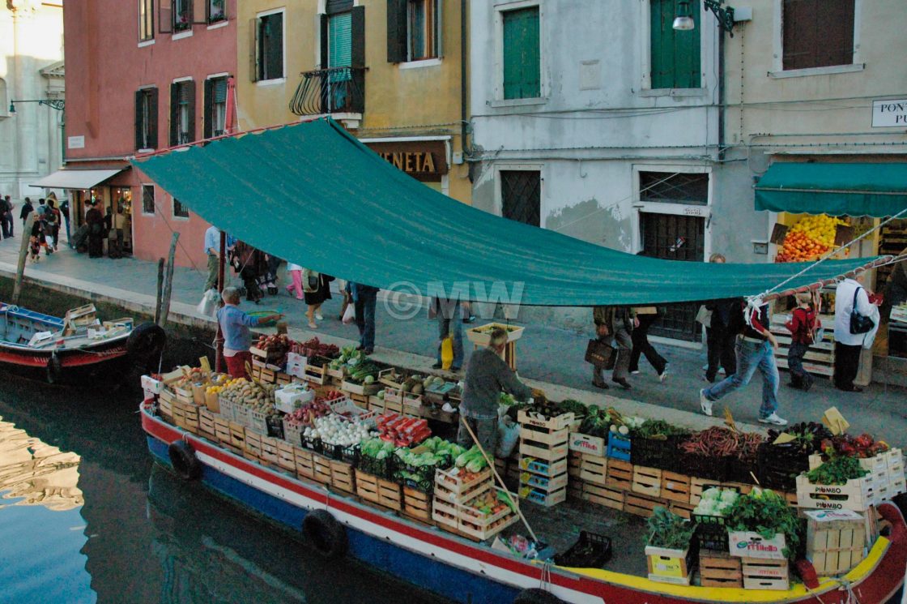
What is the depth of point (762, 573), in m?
6.340
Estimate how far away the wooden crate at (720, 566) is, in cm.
644.1
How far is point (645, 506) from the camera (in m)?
8.156
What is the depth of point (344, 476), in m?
8.516
